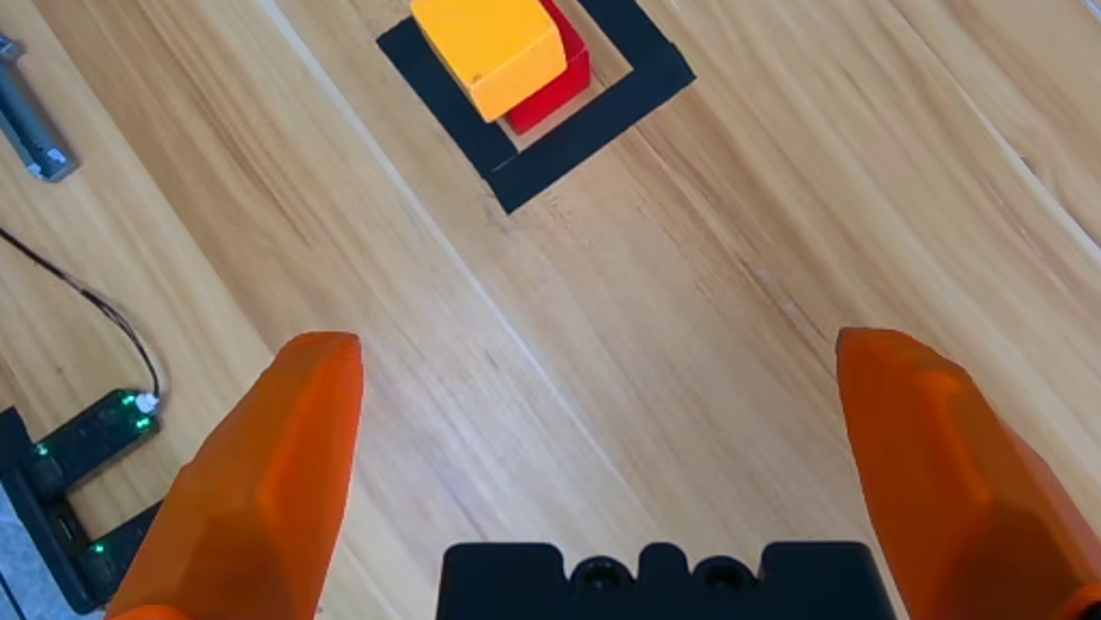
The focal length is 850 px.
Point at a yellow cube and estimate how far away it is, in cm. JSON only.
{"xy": [484, 20], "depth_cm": 29.3}
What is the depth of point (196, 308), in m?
0.372
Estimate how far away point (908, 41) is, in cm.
36.4
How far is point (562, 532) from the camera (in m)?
0.353
